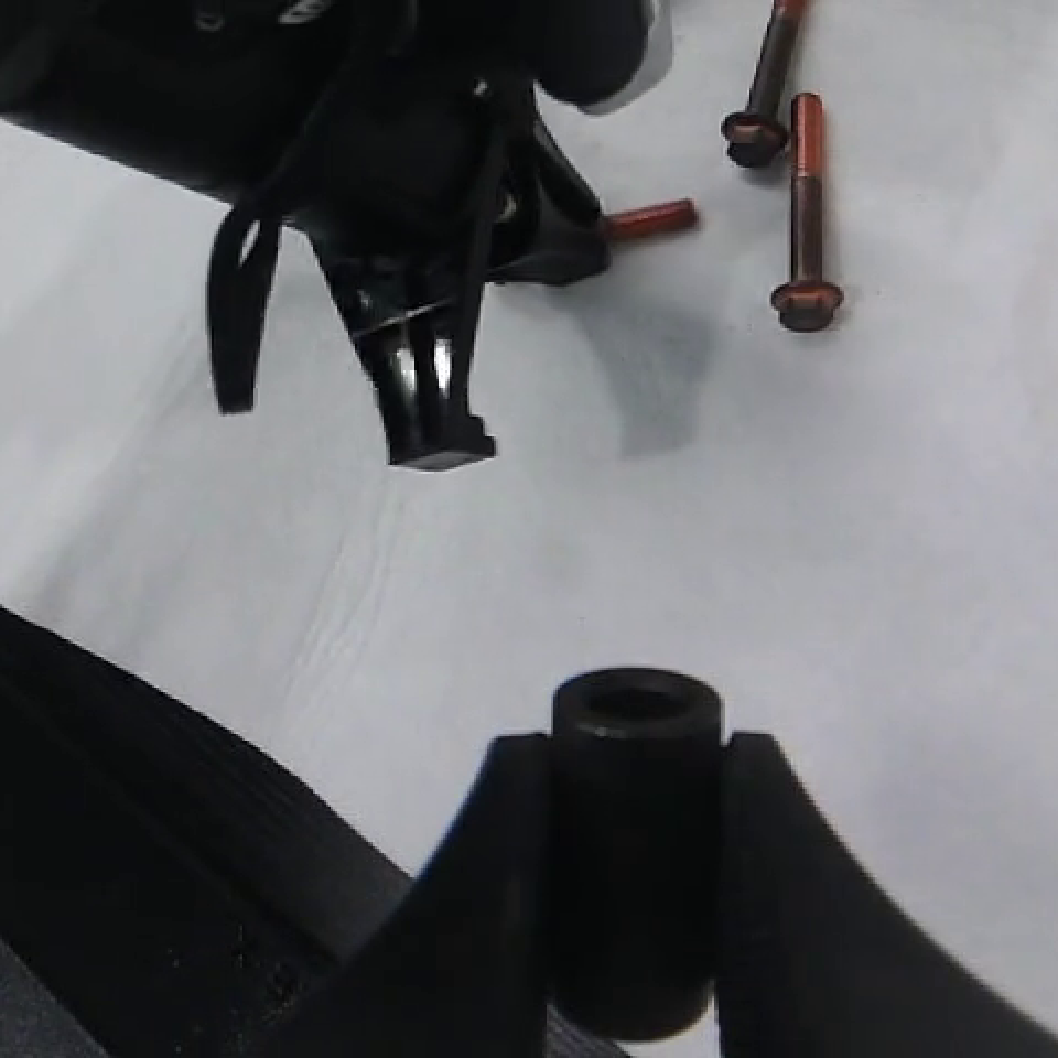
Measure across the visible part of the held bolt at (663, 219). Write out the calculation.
Real size: about 2.8 cm
Endpoints: (605, 231), (698, 212)
Size in pixels = sqrt((698 - 605)^2 + (231 - 212)^2) = 95 px
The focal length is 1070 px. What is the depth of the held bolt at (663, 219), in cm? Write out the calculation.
Depth = focal length * real size / size in pixels = 1070 * 2.8 / 95 = 31.5 cm
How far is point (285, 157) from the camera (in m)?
0.207
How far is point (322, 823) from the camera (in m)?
0.314
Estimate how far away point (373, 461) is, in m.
0.331
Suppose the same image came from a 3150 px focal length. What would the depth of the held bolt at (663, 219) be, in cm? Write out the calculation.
Depth = focal length * real size / size in pixels = 3150 * 2.8 / 95 = 92.8 cm
